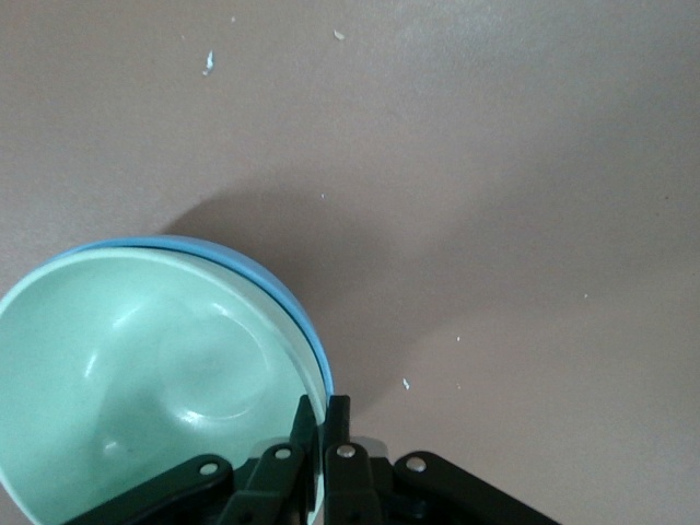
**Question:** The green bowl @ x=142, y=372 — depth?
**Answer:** 196 millimeters.

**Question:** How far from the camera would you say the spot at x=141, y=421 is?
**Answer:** 195 millimeters.

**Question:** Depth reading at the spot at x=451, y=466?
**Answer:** 108 millimeters.

